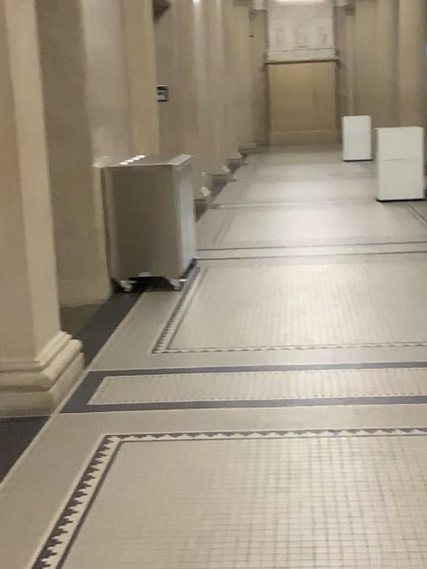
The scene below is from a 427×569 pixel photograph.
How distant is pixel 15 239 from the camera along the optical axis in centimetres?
471

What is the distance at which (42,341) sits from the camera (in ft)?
16.4

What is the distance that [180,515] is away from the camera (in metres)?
3.47

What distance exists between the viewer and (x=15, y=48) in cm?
449

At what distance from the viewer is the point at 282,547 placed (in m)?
3.18

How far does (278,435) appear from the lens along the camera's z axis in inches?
167

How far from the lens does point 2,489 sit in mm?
3775
